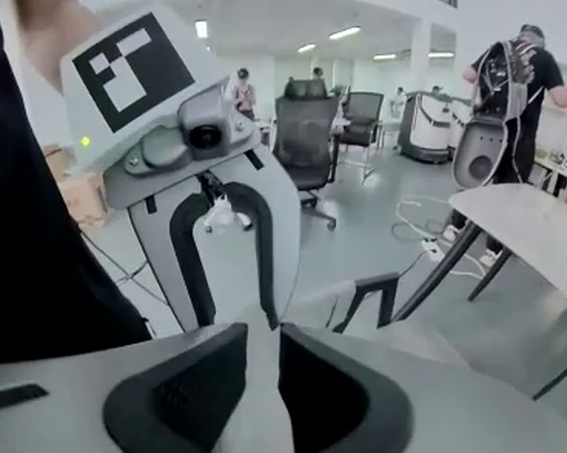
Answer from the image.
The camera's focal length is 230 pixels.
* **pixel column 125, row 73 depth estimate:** 85 mm
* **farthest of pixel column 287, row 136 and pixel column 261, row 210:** Pixel column 287, row 136
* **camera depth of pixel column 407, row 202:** 2162 mm
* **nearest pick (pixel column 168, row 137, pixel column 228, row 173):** Pixel column 168, row 137
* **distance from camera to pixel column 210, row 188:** 139 mm
